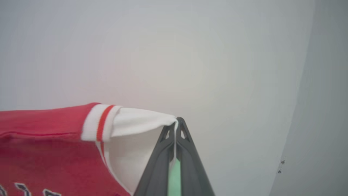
Operator: Is the plain pale wall near x=174, y=55 less than 70 centimetres out from the lens?
Robot: Yes
Operator: Please tell me the depth of the spot at x=246, y=129 as seen from the camera. Give it in centimeters. Roughly is fine.
Robot: Around 31 centimetres
Operator: Report the point-to-point distance between the plain pale wall near x=174, y=55 and the spot at x=274, y=41. Give it in centimeters. Roughly is fine.
Robot: Around 23 centimetres
Operator: From the spot at x=171, y=37, how far is the spot at x=177, y=6 in centimeters? Roughly is fine.
Robot: Around 6 centimetres
Operator: What's the depth to the spot at x=167, y=64 in centimeters? Roughly is fine.
Robot: Around 29 centimetres
Operator: Find the depth of the spot at x=274, y=41. Give it in centimeters. Roughly is fine.
Robot: Around 29 centimetres
